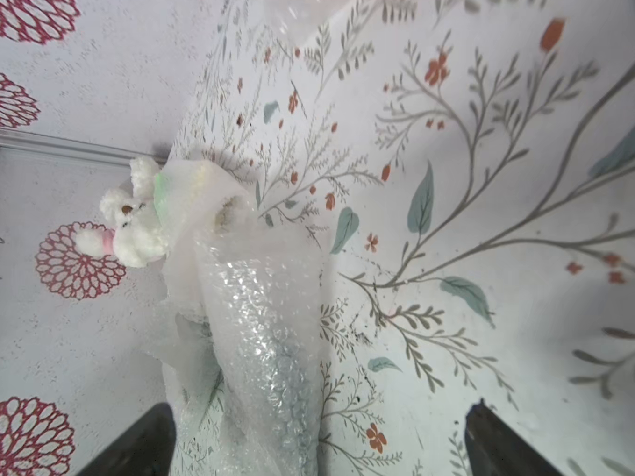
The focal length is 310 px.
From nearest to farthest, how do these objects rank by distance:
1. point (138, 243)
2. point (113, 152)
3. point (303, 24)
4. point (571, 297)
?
1. point (571, 297)
2. point (303, 24)
3. point (138, 243)
4. point (113, 152)

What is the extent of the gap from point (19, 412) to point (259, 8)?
80.5 centimetres

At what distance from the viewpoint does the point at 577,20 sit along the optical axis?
10.7 centimetres

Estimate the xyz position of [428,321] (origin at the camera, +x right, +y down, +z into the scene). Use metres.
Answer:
(0.054, 0.037, 0.149)

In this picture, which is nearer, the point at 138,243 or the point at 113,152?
the point at 138,243

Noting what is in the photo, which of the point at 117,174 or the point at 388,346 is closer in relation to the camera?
the point at 388,346

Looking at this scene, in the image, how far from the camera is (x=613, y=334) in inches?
3.73

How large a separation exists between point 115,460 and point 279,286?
0.460 feet

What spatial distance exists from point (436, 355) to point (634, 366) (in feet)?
0.225

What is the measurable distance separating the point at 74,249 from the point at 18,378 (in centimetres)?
26.0

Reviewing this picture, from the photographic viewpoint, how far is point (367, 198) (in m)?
0.188

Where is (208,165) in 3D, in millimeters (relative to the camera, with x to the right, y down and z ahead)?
(-141, -87, 408)

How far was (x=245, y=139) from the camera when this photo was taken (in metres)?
0.358

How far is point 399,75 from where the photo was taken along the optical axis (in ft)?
0.563

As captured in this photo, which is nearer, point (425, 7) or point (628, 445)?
point (628, 445)

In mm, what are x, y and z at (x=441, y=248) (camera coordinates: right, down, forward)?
(58, 5, 145)

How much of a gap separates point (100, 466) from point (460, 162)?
0.506ft

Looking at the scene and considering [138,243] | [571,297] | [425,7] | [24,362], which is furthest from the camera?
[24,362]

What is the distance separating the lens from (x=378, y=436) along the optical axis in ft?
0.567

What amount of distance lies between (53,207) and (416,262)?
0.867 metres

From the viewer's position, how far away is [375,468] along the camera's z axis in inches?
6.84

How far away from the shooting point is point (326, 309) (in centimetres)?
21.8

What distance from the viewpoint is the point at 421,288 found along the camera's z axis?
153mm
